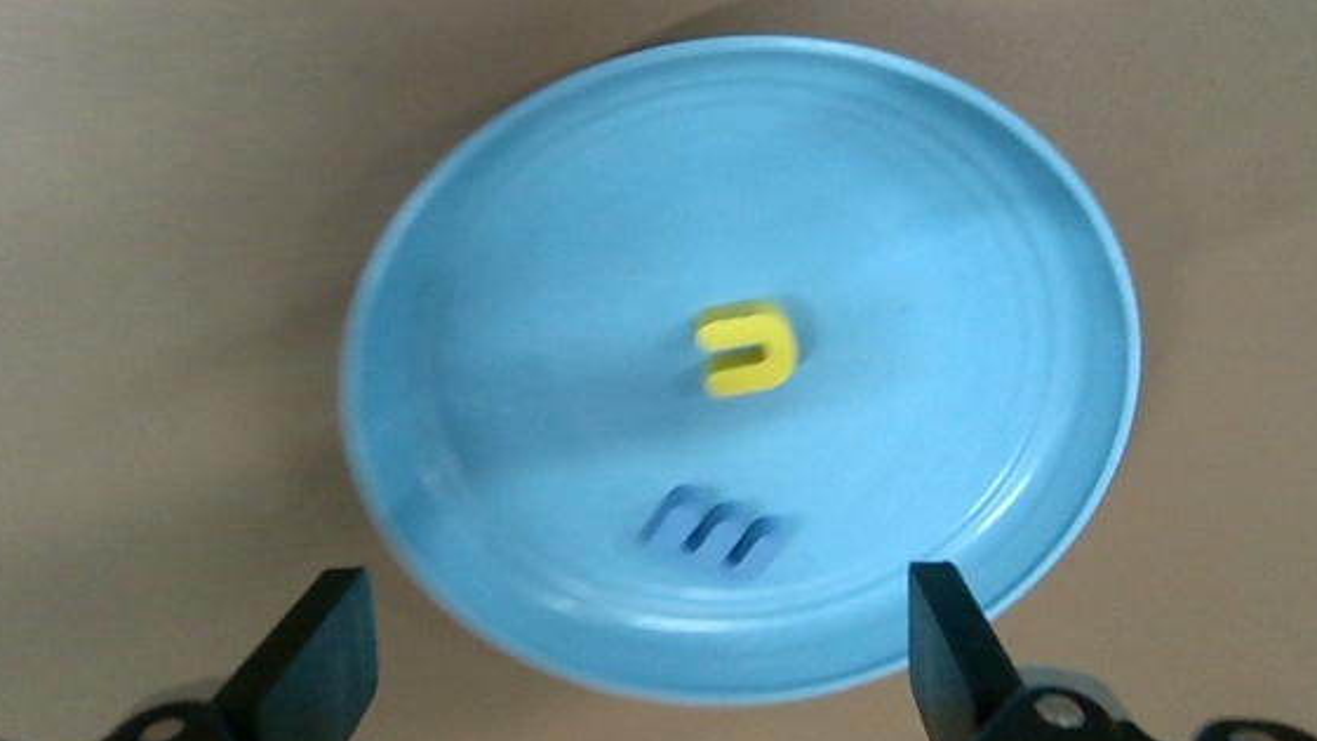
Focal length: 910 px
The yellow letter has a width of 2.4 centimeters.
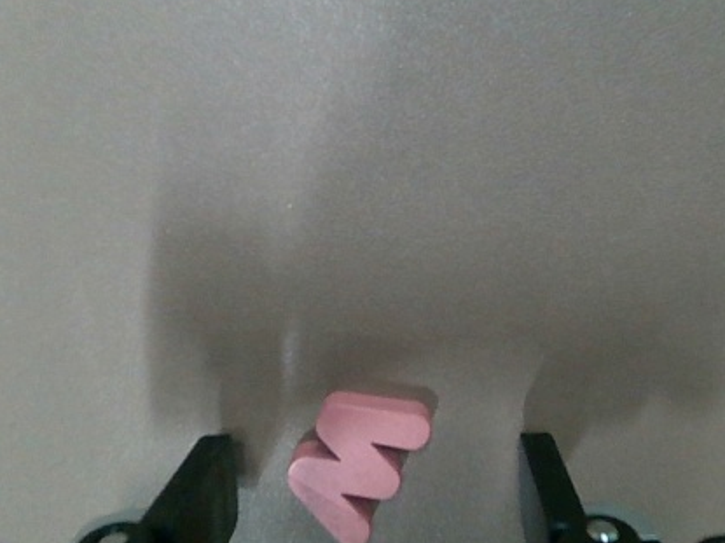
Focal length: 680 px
The small red letter has a width of 2.3 centimeters.
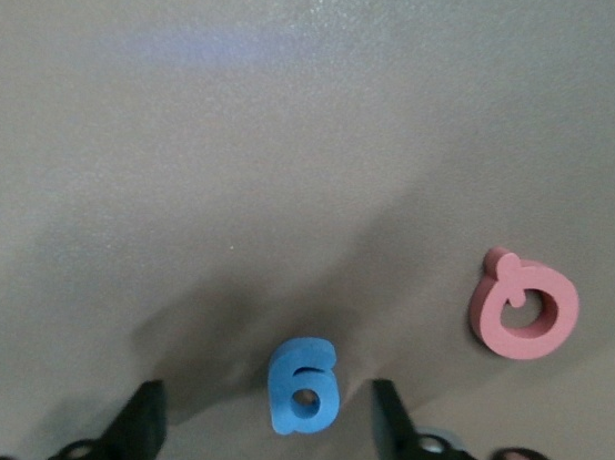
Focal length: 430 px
The blue letter has a width of 2.3 centimeters.
